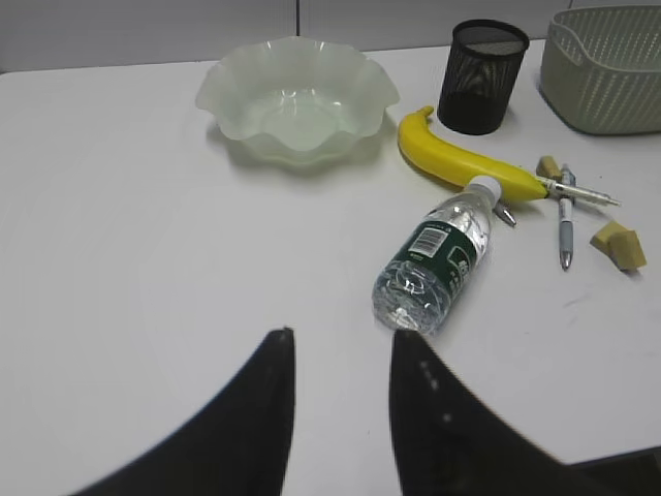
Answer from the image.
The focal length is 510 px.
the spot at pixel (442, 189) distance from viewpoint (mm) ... 521
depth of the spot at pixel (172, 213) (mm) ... 486
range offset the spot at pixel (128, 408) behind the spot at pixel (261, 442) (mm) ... 277
